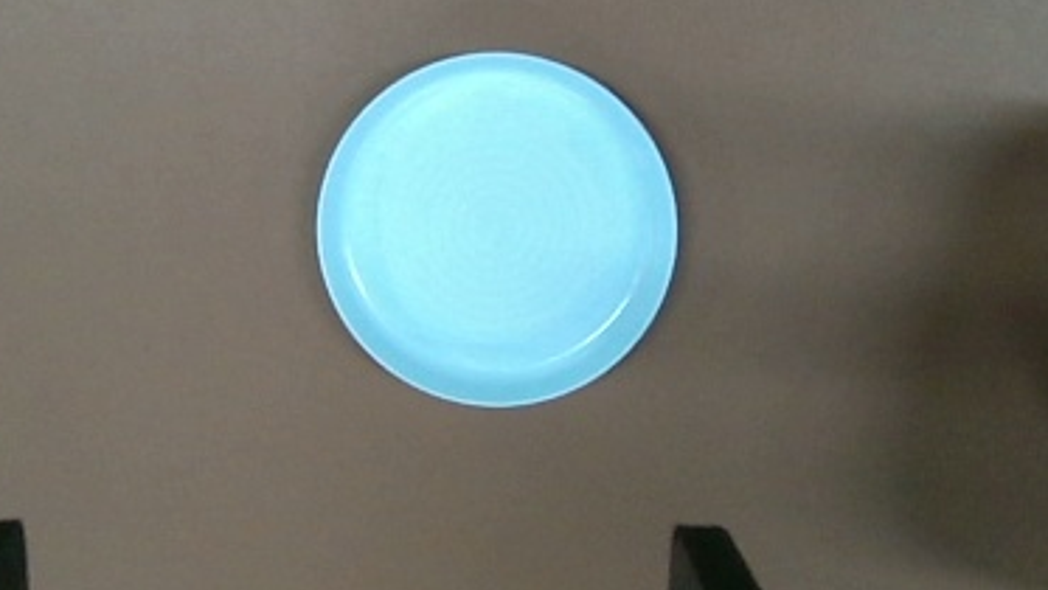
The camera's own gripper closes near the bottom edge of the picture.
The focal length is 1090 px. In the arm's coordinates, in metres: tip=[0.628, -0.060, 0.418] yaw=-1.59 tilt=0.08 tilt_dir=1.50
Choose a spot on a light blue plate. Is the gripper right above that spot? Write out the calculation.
Light blue plate: at (498, 198)
Going straight down, the gripper lands at: (464, 226)
Error right in the picture ~ 0.019 m
Error up in the picture ~ 0.015 m
Picture right, in the arm's axes = (cos(yaw), sin(yaw)) = (cos(-1.59), sin(-1.59)) = (-0.019, -1.000)
Picture up, in the arm's axes = (-sin(yaw), cos(yaw)) = (1.000, -0.019)
Move = error right * picture right + error up * picture up = 0.019 * (-0.019, -1.000) + 0.015 * (1.000, -0.019) = (0.015, -0.019) m
Goal = tip + move = (0.628, -0.060) + (0.015, -0.019) = (0.643, -0.079) m
Distance to move = sqrt(0.015**2 + (-0.019)**2) = 0.024 m
Lined up (within 0.02 m)? 0.024 >= 0.02, so no
